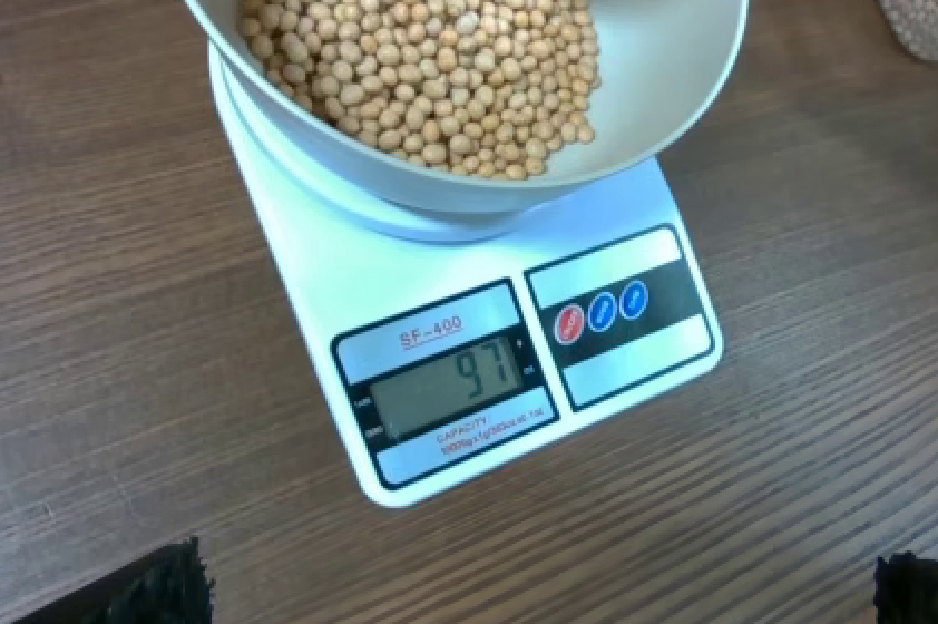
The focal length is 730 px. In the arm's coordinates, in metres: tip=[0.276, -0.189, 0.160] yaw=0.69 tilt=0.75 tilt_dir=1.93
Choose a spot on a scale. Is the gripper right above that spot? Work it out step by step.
Scale: pixel (502, 324)
Going straight down, the gripper lands at: (416, 538)
Error right in the image ≈ 0.025 m
Error up in the image ≈ 0.076 m
Image right, in the arm's axes = (cos(yaw), sin(yaw)) = (cos(0.69), sin(0.69)) = (0.771, 0.637)
Image up, in the arm's axes = (-sin(yaw), cos(yaw)) = (-0.637, 0.771)
Move = error right · image right + error up · image up = 0.025 · (0.771, 0.637) + 0.076 · (-0.637, 0.771) = (-0.029, 0.075) m
Target = tip + move = (0.276, -0.189) + (-0.029, 0.075) = (0.247, -0.114) m
Length of the move = √((-0.029)² + 0.075²) = 0.080 m
Lined up (within 0.02 m)? 0.080 ≥ 0.02, so no
